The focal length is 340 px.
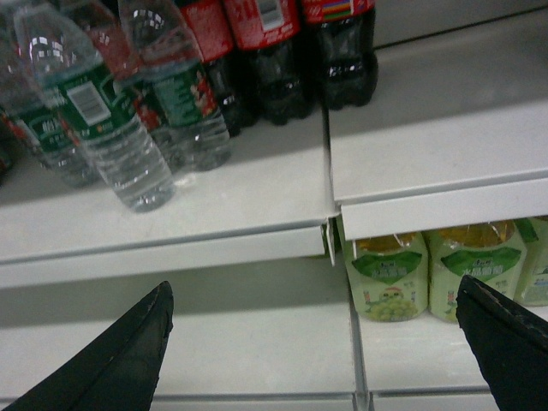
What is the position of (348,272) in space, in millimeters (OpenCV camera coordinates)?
(86, 75, 431)

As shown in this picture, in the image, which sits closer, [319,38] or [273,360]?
[319,38]

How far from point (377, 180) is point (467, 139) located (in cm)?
10.0

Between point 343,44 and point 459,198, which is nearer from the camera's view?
point 459,198

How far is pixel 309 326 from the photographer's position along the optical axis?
512mm

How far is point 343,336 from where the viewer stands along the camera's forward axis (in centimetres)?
48.5

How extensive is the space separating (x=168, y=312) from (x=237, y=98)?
38.0cm

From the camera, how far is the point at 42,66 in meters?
0.28

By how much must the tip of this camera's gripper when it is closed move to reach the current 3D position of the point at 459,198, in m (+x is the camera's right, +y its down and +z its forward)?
(0.138, -0.035, 0.179)

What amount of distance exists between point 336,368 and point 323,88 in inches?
14.27

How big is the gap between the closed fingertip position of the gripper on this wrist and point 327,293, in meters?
0.47

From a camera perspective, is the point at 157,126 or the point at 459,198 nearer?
the point at 459,198

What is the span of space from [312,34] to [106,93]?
0.23 meters

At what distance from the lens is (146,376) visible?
84mm

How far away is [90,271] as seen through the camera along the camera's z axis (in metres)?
0.37

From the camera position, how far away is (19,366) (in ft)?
1.96

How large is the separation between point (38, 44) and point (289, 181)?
24.8 centimetres

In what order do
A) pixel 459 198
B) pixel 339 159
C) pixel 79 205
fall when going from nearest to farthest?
1. pixel 459 198
2. pixel 339 159
3. pixel 79 205

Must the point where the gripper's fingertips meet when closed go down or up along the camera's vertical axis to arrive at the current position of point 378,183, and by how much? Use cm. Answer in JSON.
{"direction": "up", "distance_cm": 4.9}

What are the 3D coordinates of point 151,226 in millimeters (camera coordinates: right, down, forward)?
(-137, 14, 366)

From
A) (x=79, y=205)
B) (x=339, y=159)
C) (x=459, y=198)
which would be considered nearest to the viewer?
(x=459, y=198)

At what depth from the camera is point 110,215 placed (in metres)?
0.40

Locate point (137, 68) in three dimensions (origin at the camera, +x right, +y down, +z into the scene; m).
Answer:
(-0.146, -0.149, 0.350)

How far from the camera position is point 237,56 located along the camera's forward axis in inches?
16.32

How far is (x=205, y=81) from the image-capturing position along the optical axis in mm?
371

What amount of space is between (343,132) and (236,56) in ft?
0.52

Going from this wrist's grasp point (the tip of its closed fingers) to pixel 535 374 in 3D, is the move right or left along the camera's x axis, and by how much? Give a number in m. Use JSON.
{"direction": "right", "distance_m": 0.045}
